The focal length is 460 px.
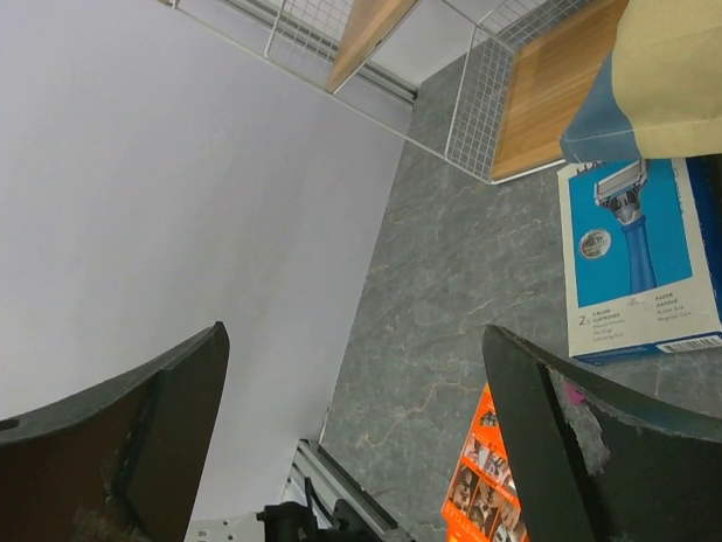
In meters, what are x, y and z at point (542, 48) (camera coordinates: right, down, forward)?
(0.226, -0.276, 0.563)

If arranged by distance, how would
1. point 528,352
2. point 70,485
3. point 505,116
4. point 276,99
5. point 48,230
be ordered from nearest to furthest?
point 70,485 < point 528,352 < point 505,116 < point 48,230 < point 276,99

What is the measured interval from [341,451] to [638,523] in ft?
2.29

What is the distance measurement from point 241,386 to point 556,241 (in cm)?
58.7

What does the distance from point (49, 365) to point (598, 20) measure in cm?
86.6

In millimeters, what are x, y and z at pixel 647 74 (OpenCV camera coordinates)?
(161, -110, 254)

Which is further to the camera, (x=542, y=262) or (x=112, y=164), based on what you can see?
(x=112, y=164)

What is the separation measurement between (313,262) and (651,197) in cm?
60.0

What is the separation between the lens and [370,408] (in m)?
0.68

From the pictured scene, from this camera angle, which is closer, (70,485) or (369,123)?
(70,485)

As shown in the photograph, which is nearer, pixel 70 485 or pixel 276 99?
pixel 70 485

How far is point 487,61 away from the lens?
68.6 centimetres

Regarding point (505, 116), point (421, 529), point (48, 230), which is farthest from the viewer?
point (48, 230)

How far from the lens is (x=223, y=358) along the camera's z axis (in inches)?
5.68

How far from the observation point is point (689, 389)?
1.043 feet

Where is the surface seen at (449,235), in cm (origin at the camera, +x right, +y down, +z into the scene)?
(12.4, -5.0, 64.2)

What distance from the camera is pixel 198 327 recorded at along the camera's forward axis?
778mm

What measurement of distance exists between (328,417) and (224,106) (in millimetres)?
569

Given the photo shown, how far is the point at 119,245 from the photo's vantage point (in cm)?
72.8

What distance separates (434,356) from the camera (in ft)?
1.92

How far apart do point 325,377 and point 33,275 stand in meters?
0.51

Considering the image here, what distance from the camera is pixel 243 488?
815mm

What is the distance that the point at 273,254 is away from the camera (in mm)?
831
